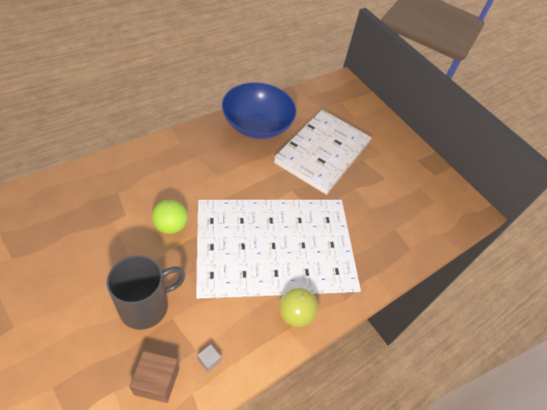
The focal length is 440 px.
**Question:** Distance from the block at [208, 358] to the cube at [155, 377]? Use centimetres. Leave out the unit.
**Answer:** 8.5

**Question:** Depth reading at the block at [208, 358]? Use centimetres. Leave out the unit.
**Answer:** 68.7

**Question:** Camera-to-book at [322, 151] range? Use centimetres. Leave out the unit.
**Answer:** 98.2

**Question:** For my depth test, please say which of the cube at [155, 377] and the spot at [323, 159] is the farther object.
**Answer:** spot at [323, 159]

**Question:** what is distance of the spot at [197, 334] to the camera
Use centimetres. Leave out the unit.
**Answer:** 73.3

